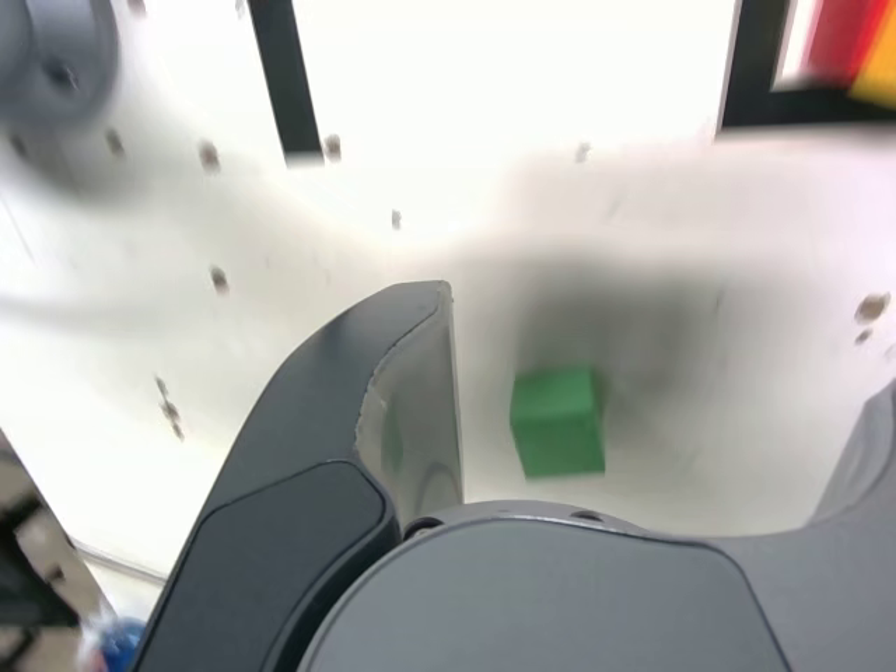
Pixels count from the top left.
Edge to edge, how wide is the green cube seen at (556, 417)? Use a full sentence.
The true width of the green cube seen at (556, 417) is 43mm.

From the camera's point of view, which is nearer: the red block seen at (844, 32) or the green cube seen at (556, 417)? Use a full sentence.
Of the red block seen at (844, 32) and the green cube seen at (556, 417), the camera is closer to the red block.

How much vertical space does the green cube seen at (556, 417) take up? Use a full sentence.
In this pose, the height of the green cube seen at (556, 417) is 32mm.

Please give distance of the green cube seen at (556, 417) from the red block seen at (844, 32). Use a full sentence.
From the green cube seen at (556, 417) to the red block seen at (844, 32) it is 184mm.

